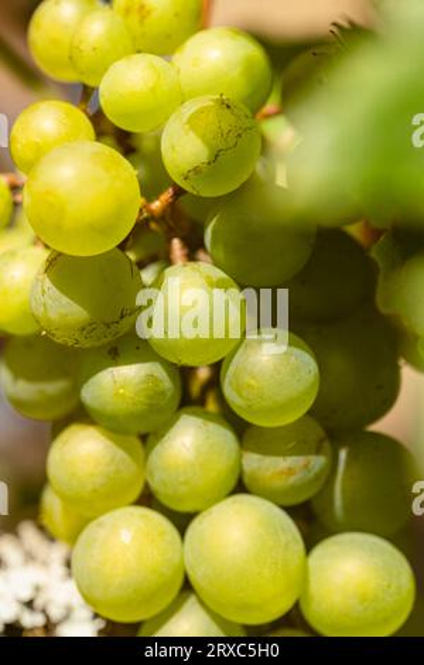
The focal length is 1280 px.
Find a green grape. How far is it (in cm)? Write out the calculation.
Pixel: (245, 559)
Endpoints: (215, 505), (277, 616)
Size in the image = √((277 - 215)² + (616 - 505)²) = 127 px
Actual size ≈ 1.6 cm
Depth = focal length × actual size / size in the image = 1280 × 1.6 / 127 = 16.1 cm
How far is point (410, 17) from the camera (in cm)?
12.8
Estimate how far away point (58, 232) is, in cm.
14.9
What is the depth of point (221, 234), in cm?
16.1
